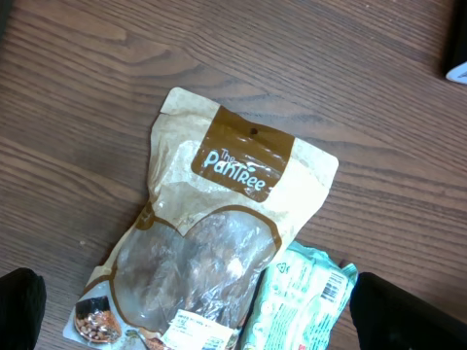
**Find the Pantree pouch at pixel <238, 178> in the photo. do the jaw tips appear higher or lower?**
lower

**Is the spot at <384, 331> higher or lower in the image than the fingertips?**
lower

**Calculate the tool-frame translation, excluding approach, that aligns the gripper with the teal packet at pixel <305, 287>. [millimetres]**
right 97mm and down 133mm

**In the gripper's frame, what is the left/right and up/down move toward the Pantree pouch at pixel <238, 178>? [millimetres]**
right 36mm and down 40mm

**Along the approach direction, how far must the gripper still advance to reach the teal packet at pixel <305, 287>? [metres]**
around 0.130m

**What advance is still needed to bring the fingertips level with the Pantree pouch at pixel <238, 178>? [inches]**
around 6.1in

